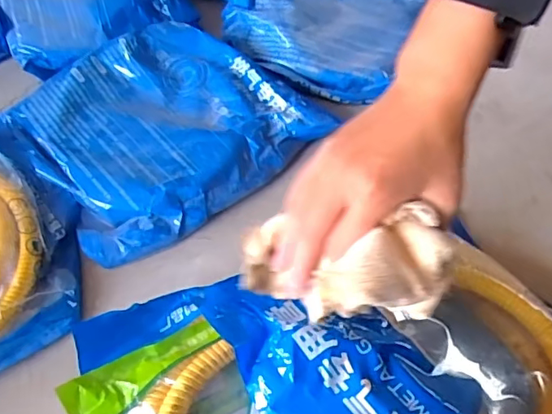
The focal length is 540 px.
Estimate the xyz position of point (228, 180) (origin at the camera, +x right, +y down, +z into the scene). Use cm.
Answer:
(-4.7, -2.5, 51.8)

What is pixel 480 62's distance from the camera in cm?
28.9

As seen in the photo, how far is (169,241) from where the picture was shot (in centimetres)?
49.9

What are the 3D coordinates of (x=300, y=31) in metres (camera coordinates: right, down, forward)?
(0.027, -0.197, 0.608)

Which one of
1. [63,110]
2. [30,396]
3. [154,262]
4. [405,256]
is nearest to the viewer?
[405,256]

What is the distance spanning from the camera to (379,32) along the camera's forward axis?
0.61 m

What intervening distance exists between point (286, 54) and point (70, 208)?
28.4 cm

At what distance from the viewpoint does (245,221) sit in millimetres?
528

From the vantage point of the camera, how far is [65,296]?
0.46m

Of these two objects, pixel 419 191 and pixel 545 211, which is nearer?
pixel 419 191

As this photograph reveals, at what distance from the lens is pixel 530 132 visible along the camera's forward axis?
582 mm

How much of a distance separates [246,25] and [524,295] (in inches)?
16.35

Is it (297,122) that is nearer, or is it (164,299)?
(164,299)

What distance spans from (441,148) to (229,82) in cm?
32.5

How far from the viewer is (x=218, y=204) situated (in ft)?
1.69

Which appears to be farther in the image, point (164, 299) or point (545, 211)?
point (545, 211)

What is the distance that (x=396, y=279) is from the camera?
0.897 feet

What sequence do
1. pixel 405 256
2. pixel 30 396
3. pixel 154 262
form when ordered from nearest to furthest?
pixel 405 256 → pixel 30 396 → pixel 154 262

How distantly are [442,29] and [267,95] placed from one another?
0.955 ft

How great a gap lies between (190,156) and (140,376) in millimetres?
224

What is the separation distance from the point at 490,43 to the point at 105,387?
32.6 cm

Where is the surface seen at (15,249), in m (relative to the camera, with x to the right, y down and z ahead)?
(-0.227, 0.037, 0.459)

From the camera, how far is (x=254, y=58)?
597mm
